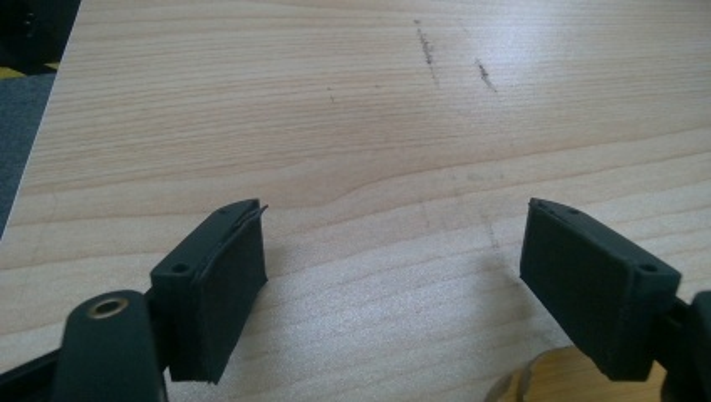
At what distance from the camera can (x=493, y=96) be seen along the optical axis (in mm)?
143

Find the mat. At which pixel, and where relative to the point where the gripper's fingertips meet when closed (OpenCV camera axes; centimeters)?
[554,381], offset (3.7, 3.5, -2.8)

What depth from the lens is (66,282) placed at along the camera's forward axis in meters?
0.10

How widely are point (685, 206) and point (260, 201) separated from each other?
14.0 cm

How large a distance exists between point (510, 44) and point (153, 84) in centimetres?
15.0

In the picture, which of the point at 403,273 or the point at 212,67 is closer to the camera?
the point at 403,273

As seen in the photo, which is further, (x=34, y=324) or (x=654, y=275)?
(x=34, y=324)

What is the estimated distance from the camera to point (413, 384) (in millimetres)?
92

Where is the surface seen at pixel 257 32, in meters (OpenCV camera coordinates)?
(-0.043, -0.073, 0.158)

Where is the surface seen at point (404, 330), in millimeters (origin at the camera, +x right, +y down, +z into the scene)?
(13, 35, 98)

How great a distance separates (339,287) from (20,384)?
0.220 ft

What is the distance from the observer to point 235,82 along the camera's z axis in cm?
14.2

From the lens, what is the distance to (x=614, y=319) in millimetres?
62

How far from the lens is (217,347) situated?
0.07m

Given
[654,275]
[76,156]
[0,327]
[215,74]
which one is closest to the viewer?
[654,275]

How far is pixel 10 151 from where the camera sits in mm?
878

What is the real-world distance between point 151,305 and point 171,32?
0.14m

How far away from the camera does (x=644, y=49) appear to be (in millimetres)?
159
